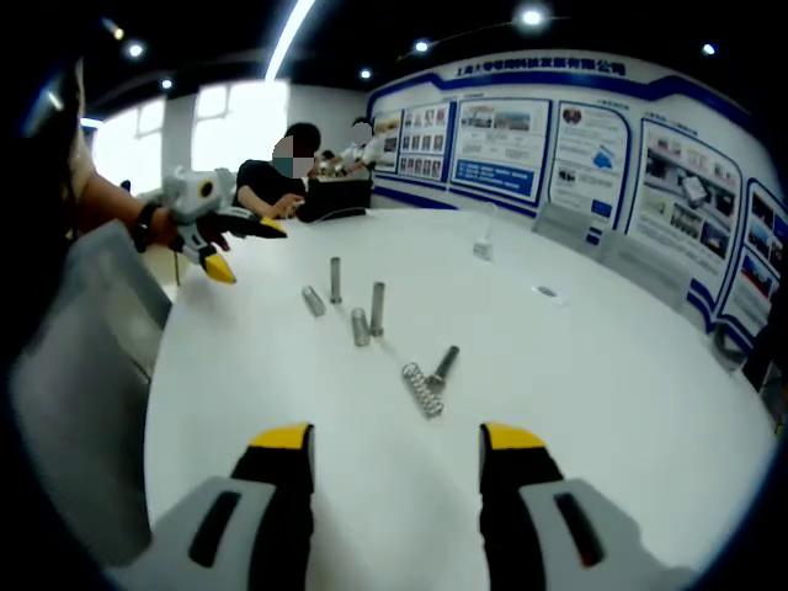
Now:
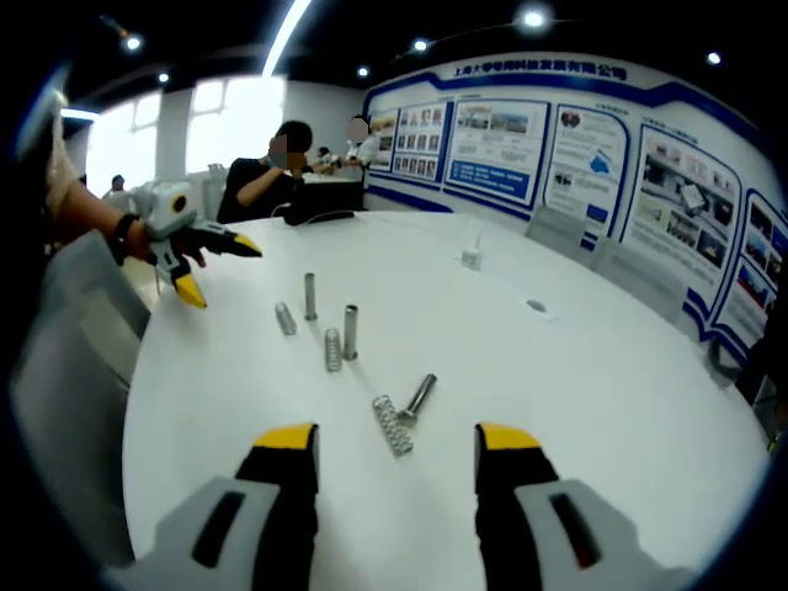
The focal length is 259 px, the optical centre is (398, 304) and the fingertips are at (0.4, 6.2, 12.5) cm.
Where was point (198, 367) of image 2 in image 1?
[225, 349]
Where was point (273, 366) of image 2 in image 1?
[303, 343]
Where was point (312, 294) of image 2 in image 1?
[337, 278]
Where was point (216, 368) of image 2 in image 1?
[245, 347]
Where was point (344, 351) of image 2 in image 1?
[370, 328]
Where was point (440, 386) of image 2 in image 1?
[462, 359]
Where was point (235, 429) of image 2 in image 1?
[260, 411]
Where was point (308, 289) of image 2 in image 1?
[334, 273]
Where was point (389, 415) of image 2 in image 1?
[418, 381]
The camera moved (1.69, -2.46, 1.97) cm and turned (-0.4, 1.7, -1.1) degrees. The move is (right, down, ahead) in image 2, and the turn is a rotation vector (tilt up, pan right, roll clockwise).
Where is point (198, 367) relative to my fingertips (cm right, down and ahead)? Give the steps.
Match in image 1: (225, 349)
Lens distortion: too large to triangulate
Depth by eye ≈ 20.0 cm
Right of the camera ≈ -20.3 cm
Down from the camera ≈ 6.4 cm
Offset = (right, down, depth) − fingertips = (-20.3, 6.4, 20.0) − (0.4, 6.2, 12.5) = (-20.7, 0.2, 7.5) cm
Is that point where the fingertips would close? no
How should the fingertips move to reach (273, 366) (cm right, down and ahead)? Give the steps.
Match in image 1: (303, 343)
Lens distortion: too large to triangulate
Depth by eye ≈ 22.8 cm
Right of the camera ≈ -12.2 cm
Down from the camera ≈ 6.1 cm
Offset = (right, down, depth) − fingertips = (-12.2, 6.1, 22.8) − (0.4, 6.2, 12.5) = (-12.6, -0.1, 10.3) cm
Is that point where the fingertips would close? no
